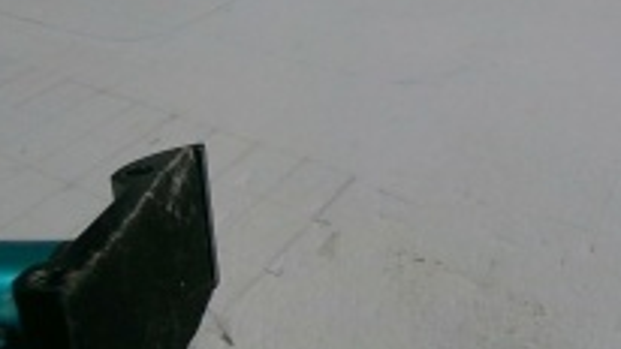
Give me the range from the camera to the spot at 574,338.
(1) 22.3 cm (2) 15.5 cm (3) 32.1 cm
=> (2)
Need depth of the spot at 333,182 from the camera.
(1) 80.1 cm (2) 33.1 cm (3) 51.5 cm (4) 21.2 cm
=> (4)
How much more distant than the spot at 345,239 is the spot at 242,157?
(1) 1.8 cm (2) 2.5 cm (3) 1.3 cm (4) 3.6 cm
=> (4)
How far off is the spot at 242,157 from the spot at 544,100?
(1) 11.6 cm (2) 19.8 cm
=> (1)
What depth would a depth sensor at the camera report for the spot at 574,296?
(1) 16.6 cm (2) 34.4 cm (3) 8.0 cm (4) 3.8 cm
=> (1)
